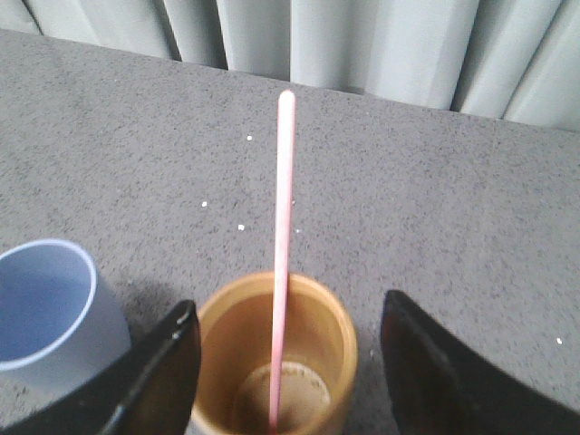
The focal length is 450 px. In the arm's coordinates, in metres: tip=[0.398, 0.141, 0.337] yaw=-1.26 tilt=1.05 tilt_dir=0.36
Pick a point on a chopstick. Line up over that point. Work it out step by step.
Chopstick: pixel (282, 245)
Where the gripper would land: (317, 423)
Offset right in the picture: about -0.012 m
Offset up in the picture: about 0.073 m
Picture right, in the arm's axes = (cos(yaw), sin(yaw)) = (cos(-1.26), sin(-1.26)) = (0.306, -0.952)
Picture up, in the arm's axes = (-sin(yaw), cos(yaw)) = (0.952, 0.306)
Move = offset right * picture right + offset up * picture up = -0.012 * (0.306, -0.952) + 0.073 * (0.952, 0.306) = (0.066, 0.034) m
Target = tip + move = (0.398, 0.141) + (0.066, 0.034) = (0.464, 0.175) m
Length of the move = sqrt(0.066^2 + 0.034^2) = 0.074 m
Lined up already (within 0.02 m)? 0.074 >= 0.02, so no
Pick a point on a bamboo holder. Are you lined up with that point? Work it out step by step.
Bamboo holder: pixel (314, 340)
Where the gripper would land: (317, 423)
Offset right in the picture: about -0.002 m
Offset up in the picture: about 0.058 m
Picture right, in the arm's axes = (cos(yaw), sin(yaw)) = (cos(-1.26), sin(-1.26)) = (0.306, -0.952)
Picture up, in the arm's axes = (-sin(yaw), cos(yaw)) = (0.952, 0.306)
Move = offset right * picture right + offset up * picture up = -0.002 * (0.306, -0.952) + 0.058 * (0.952, 0.306) = (0.055, 0.020) m
Target = tip + move = (0.398, 0.141) + (0.055, 0.020) = (0.453, 0.161) m
Length of the move = sqrt(0.055^2 + 0.020^2) = 0.059 m
Lined up (within 0.02 m)? 0.059 >= 0.02, so no
